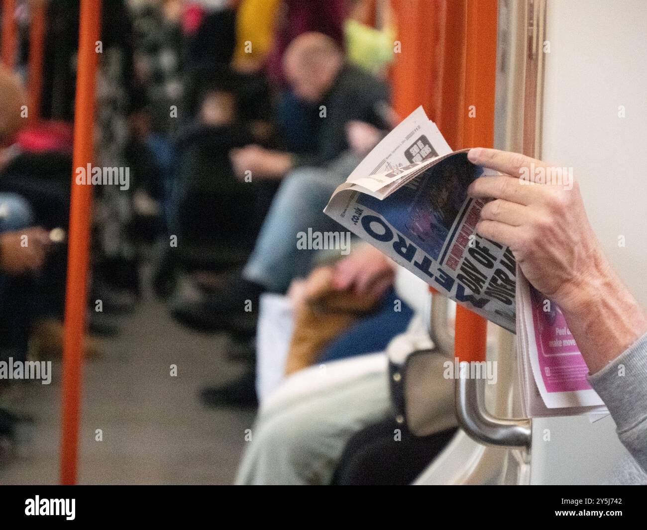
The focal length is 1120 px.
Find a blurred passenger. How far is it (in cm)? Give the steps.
Position in the image: (301, 180)
Edge pixels: (229, 328), (351, 66)
Size in the image = √((351 - 229)² + (328 - 66)²) = 289 px
Actual size ≈ 88.2 cm
Depth = focal length × actual size / size in the image = 1120 × 88.2 / 289 = 341.8 cm
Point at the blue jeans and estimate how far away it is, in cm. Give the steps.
Position in the image: (293, 221)
Edge pixels: (261, 284), (345, 153)
Size in the image = √((345 - 261)² + (284 - 153)²) = 156 px
Actual size ≈ 46.8 cm
Depth = focal length × actual size / size in the image = 1120 × 46.8 / 156 = 336.0 cm
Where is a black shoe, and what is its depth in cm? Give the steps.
Position in the image: (222, 309)
Edge pixels: (172, 316), (258, 305)
Size in the image = √((258 - 172)² + (316 - 305)²) = 87 px
Actual size ≈ 29.2 cm
Depth = focal length × actual size / size in the image = 1120 × 29.2 / 87 = 375.9 cm
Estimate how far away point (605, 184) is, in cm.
199.5
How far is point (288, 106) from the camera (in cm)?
380.1
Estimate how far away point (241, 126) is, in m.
3.85
